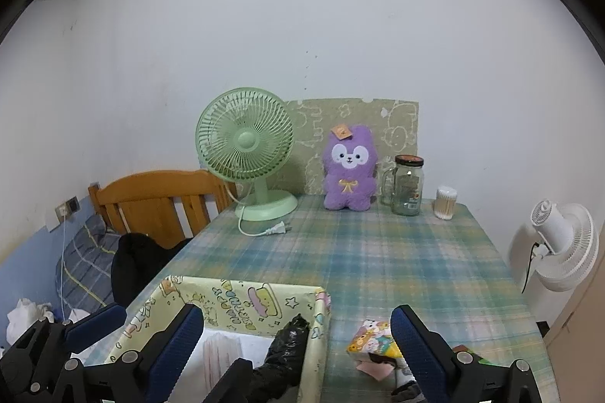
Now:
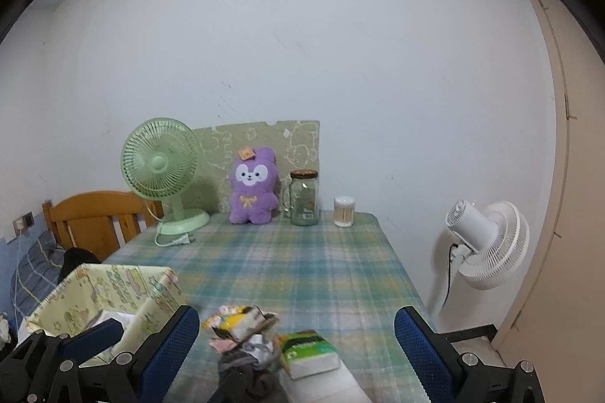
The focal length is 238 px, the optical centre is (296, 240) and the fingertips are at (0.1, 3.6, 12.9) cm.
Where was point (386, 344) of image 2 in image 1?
[512, 354]
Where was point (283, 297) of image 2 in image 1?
[418, 304]
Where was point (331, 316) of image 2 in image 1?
[467, 326]
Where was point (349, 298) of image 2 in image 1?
[477, 305]
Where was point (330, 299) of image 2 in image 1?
[461, 307]
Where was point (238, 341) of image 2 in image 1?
[402, 367]
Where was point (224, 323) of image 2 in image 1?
[387, 349]
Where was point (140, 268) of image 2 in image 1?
[273, 287]
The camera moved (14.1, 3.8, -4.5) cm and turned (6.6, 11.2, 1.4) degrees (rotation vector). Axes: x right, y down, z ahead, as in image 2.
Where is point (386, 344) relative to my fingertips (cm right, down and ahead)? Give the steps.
Match in image 1: (512, 354)
Lens distortion: too large to triangulate
Depth by eye ≈ 27.3 cm
Right of the camera ≈ 11.7 cm
Down from the camera ≈ 13.5 cm
Offset = (right, down, depth) - fingertips = (11.7, 13.5, 27.3) - (0.1, 3.6, 12.9) = (11.6, 9.9, 14.4) cm
Would the fingertips close on that exact spot? no
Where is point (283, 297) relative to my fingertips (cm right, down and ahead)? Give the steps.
Match in image 1: (418, 304)
Lens distortion: too large to triangulate
Depth by eye ≈ 37.2 cm
Right of the camera ≈ -2.1 cm
Down from the camera ≈ 9.1 cm
Offset = (right, down, depth) - fingertips = (-2.1, 9.1, 37.2) - (0.1, 3.6, 12.9) = (-2.2, 5.5, 24.3) cm
Would the fingertips close on that exact spot? no
